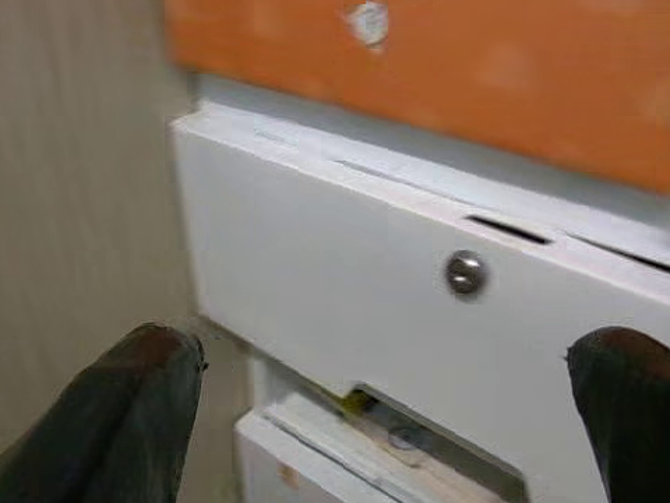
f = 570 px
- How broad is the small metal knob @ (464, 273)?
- 1.8cm
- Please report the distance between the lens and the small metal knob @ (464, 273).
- 24.5cm
